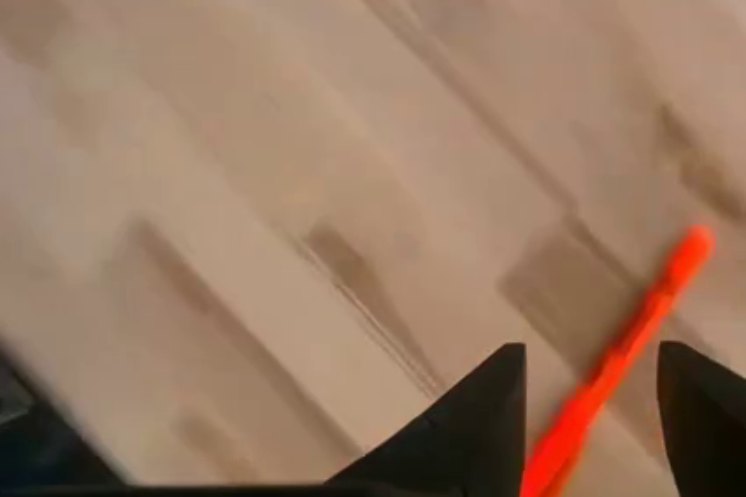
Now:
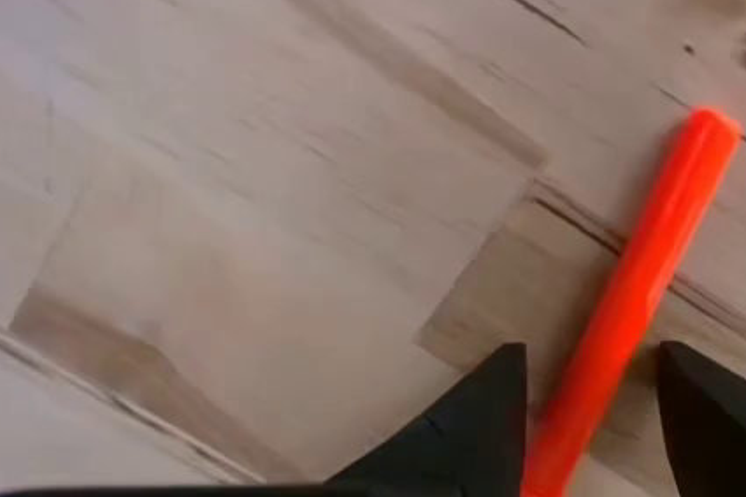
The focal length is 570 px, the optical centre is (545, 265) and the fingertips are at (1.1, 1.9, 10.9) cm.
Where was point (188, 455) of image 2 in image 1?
[386, 345]
